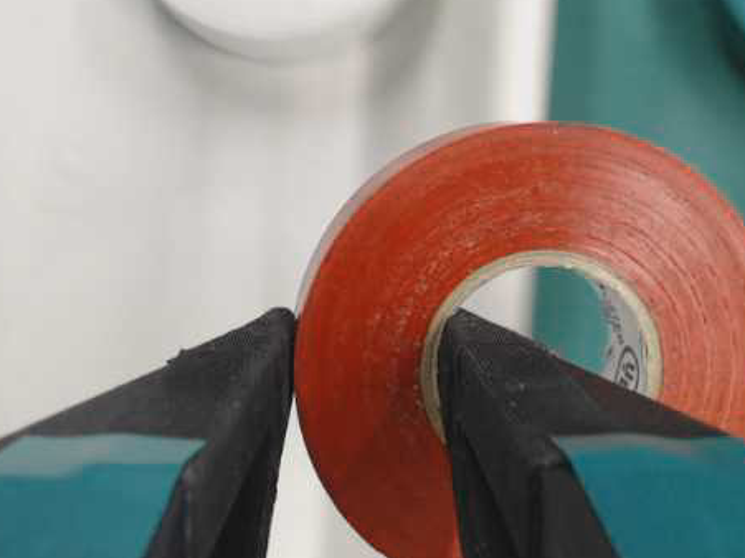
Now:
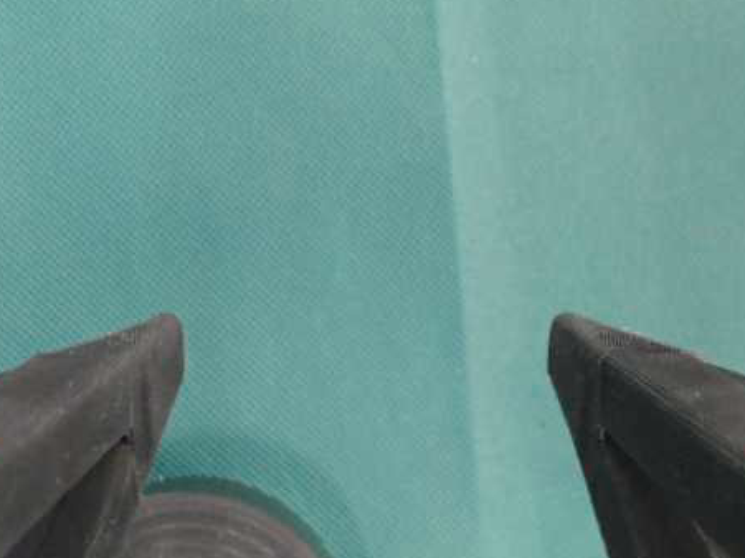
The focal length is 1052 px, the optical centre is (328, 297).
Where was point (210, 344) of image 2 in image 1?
out of view
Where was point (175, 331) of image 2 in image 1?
moved
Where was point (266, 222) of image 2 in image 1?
out of view
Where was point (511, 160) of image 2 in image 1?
out of view
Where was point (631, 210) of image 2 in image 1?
out of view
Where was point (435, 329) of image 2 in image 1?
out of view
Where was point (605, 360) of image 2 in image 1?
on the gripper
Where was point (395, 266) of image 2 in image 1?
out of view
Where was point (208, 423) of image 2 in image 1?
out of view
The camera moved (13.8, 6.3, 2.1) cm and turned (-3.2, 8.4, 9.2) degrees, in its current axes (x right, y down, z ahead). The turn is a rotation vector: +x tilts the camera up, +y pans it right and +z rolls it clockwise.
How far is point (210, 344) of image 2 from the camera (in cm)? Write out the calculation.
Match in image 1: out of view, so can't triangulate
Depth by eye ≈ 24.0 cm
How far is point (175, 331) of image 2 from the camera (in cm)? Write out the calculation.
Match in image 1: it moved, so can't triangulate
Depth by eye ≈ 16.3 cm
